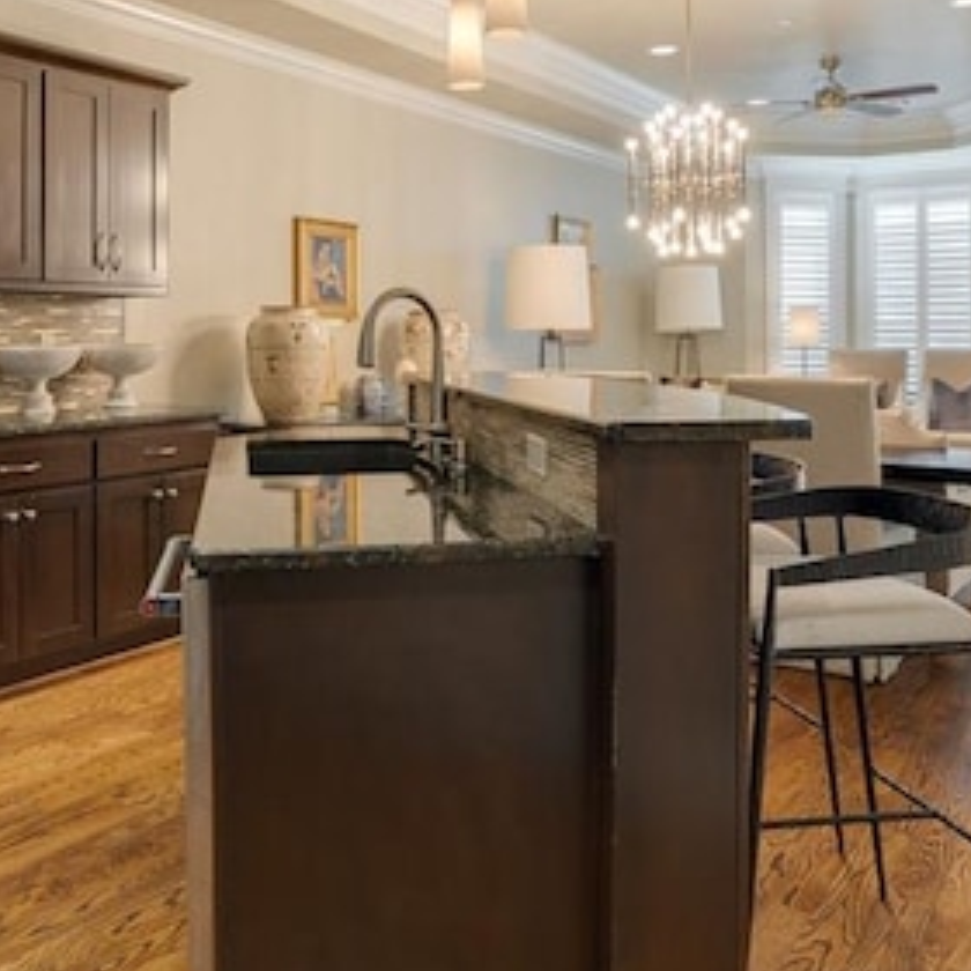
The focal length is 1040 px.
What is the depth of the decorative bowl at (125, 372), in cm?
425.8
